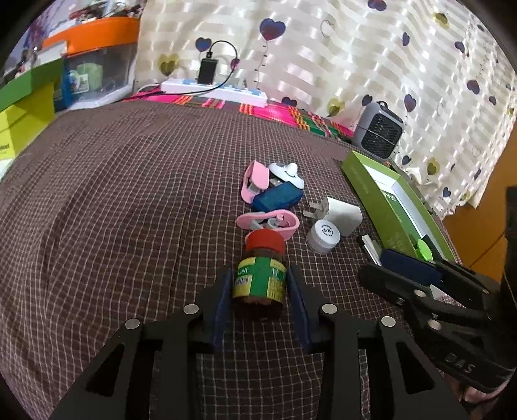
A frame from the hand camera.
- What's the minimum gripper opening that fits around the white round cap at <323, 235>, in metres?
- 0.025 metres.
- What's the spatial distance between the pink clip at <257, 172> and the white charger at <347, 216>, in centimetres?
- 9.2 centimetres.
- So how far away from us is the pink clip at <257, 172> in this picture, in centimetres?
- 17.8 centimetres.
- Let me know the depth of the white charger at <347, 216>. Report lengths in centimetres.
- 16.9 centimetres.
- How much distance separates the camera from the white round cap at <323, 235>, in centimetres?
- 15.7 centimetres.
